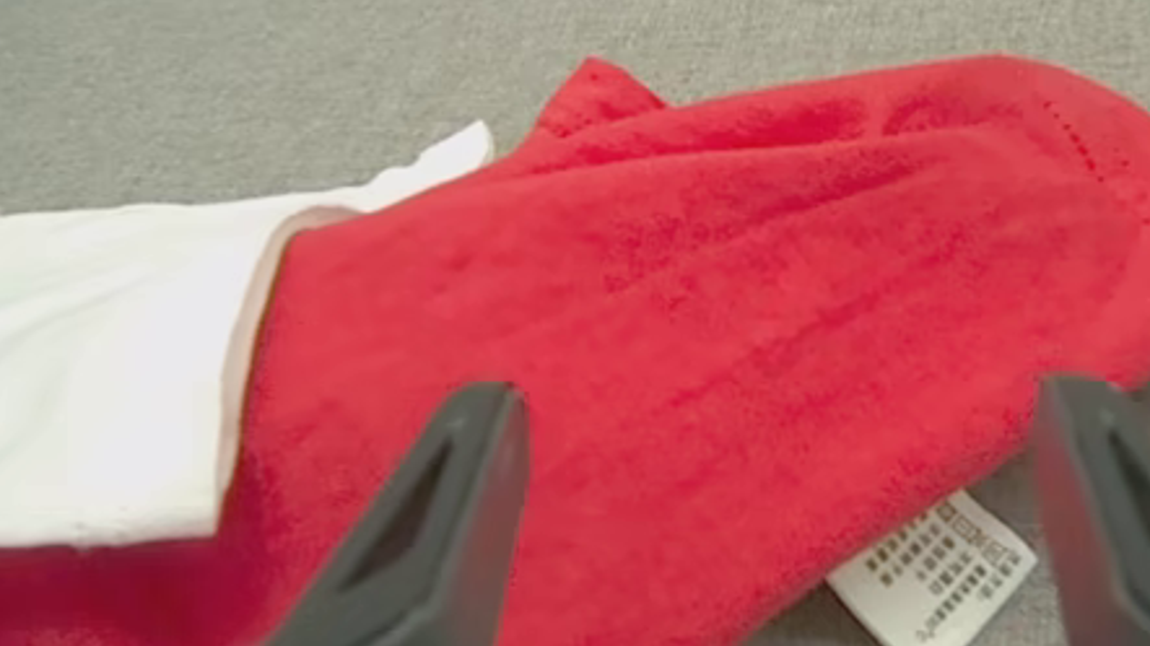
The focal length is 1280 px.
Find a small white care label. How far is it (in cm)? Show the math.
Position in the image: (935, 585)
Edges: (873, 639), (996, 516)
Span in pixels = √((996 - 873)² + (639 - 516)²) = 174 px
Physical span ≈ 2.6 cm
Depth = focal length · physical span / span in pixels = 1280 · 2.6 / 174 = 19.1 cm
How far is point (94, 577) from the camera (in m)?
0.180
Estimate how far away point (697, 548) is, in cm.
16.1
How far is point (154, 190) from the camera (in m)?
0.302
